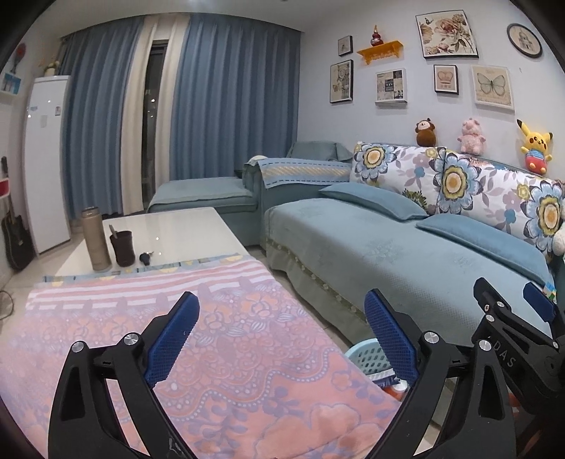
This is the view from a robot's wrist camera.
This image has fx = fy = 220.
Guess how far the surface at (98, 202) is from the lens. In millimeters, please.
1677 millimeters
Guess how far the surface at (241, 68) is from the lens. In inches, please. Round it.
76 inches
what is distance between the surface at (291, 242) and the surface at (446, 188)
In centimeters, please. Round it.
86 centimeters
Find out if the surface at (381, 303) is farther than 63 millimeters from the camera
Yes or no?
yes
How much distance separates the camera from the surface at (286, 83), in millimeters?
2220 millimeters
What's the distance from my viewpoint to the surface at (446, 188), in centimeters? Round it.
85 centimeters
